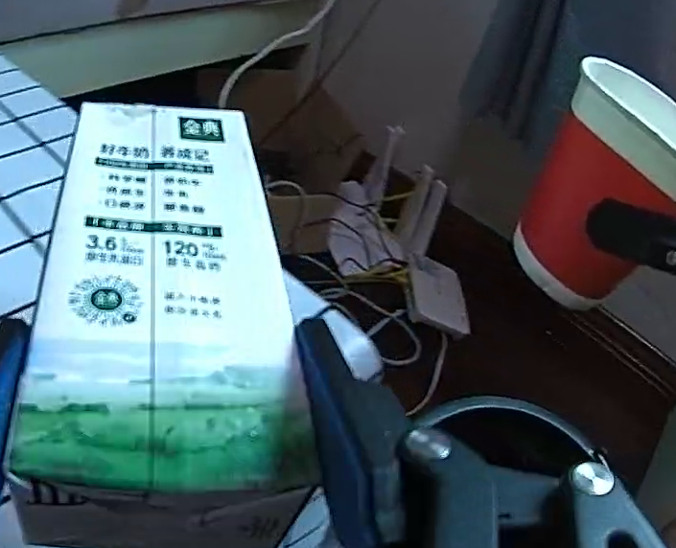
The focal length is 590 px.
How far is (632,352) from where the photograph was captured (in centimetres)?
94.5

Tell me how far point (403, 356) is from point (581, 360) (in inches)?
13.92

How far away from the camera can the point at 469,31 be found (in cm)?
92.0

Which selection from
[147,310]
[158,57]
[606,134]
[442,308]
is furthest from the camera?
[442,308]

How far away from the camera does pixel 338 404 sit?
0.314ft

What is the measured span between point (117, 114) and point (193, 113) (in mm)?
24

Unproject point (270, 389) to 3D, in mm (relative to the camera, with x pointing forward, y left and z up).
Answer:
(107, 12, -21)

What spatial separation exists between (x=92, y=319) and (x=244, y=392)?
32 millimetres

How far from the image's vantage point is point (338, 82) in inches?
44.52

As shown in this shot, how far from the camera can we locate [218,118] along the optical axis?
0.175 metres

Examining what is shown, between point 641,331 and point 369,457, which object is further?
point 641,331

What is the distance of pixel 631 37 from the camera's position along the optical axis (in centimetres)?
61.5

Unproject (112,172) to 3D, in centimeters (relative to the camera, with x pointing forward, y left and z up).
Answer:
(14.0, 5.7, 2.6)

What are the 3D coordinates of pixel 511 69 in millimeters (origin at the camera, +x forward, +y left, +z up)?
(755, -253, 264)

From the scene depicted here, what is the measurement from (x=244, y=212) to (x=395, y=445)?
7.8 centimetres

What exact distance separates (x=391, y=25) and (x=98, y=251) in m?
0.999

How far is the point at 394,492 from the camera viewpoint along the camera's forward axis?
0.079 m

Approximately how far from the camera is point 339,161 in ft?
3.139

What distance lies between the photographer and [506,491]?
8.3 centimetres

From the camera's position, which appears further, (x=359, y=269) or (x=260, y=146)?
(x=260, y=146)

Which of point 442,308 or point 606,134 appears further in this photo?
point 442,308

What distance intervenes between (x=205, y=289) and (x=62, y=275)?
30 mm

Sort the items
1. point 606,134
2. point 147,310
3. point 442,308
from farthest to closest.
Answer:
point 442,308 > point 606,134 > point 147,310
